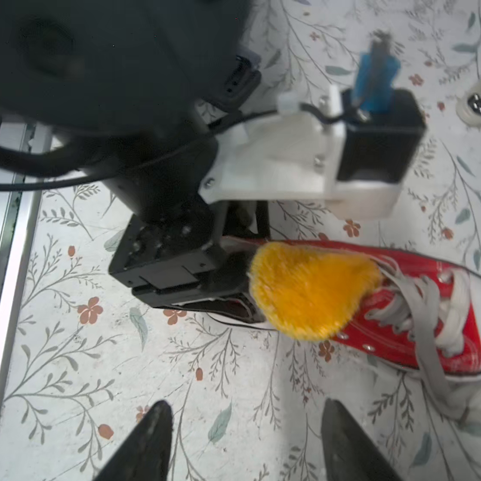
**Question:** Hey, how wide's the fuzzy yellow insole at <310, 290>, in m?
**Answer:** 0.056m

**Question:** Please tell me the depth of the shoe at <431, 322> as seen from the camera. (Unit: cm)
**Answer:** 18.3cm

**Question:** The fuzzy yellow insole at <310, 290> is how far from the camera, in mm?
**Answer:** 137mm

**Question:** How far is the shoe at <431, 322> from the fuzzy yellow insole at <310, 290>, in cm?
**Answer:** 10.1cm

